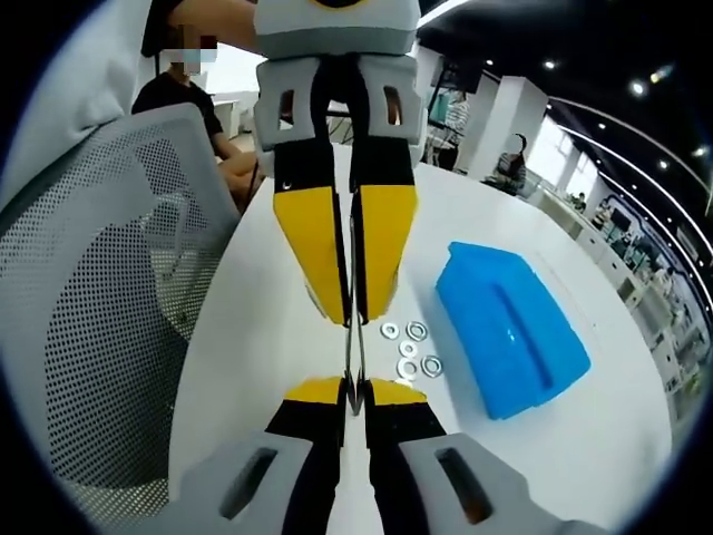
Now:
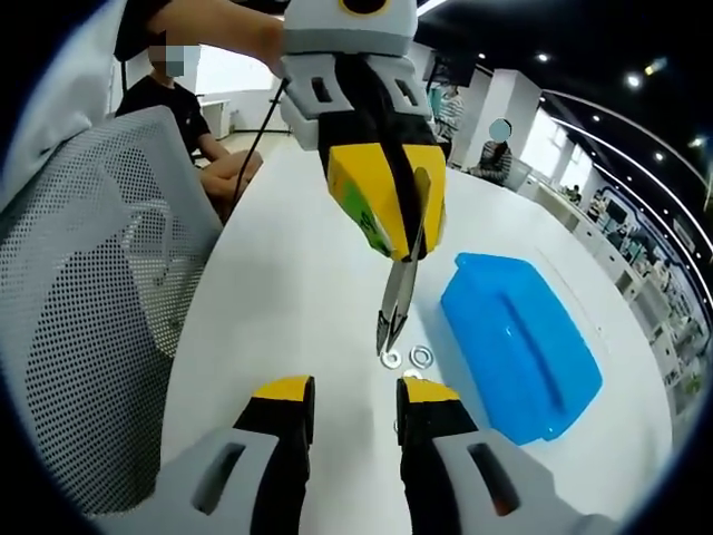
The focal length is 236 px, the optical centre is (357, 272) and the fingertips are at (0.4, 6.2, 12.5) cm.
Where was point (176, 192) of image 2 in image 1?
[201, 183]
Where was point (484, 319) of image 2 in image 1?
[476, 303]
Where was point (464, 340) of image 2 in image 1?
[456, 319]
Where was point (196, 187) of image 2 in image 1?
[219, 180]
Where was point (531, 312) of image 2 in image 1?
[523, 301]
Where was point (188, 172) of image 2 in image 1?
[212, 165]
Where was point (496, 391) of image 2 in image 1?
[485, 363]
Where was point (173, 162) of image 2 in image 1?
[199, 154]
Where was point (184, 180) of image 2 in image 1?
[208, 172]
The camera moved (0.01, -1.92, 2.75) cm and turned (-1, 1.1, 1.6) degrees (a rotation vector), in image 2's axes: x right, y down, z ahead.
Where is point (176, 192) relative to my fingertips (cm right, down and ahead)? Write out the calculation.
In image 1: (201, 183)
Lens distortion: too large to triangulate
Depth: about 17.0 cm
Right of the camera: about -17.7 cm
Down from the camera: about -7.8 cm
Offset = (right, down, depth) - fingertips = (-17.7, -7.8, 17.0) - (0.4, 6.2, 12.5) = (-18.1, -14.0, 4.5) cm
Would closing now pinch that exact spot? no
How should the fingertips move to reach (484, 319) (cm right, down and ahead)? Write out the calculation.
In image 1: (476, 303)
Lens distortion: too large to triangulate
Depth: about 15.6 cm
Right of the camera: about 9.5 cm
Down from the camera: about 3.5 cm
Offset = (right, down, depth) - fingertips = (9.5, 3.5, 15.6) - (0.4, 6.2, 12.5) = (9.1, -2.7, 3.1) cm
Would closing now pinch that exact spot? no
